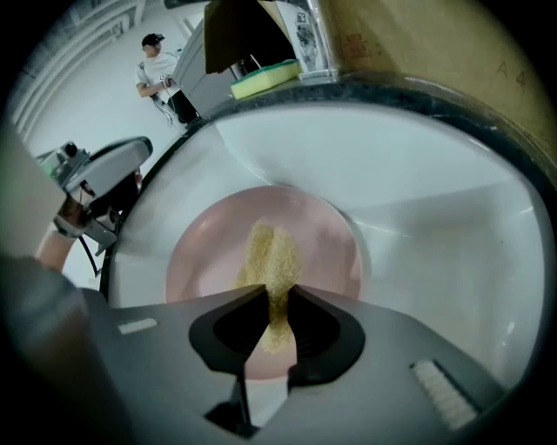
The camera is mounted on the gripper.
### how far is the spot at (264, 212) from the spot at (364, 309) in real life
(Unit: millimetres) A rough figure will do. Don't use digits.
one hundred eighty-five millimetres

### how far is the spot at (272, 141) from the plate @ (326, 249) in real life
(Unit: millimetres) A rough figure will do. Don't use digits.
one hundred fifty-eight millimetres

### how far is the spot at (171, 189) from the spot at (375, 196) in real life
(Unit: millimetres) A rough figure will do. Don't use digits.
three hundred twenty-four millimetres

